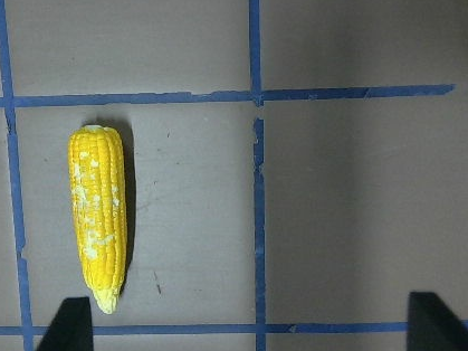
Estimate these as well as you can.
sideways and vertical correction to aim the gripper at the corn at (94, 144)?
11.2cm to the left, 0.4cm up
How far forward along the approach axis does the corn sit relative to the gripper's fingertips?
~29.4cm
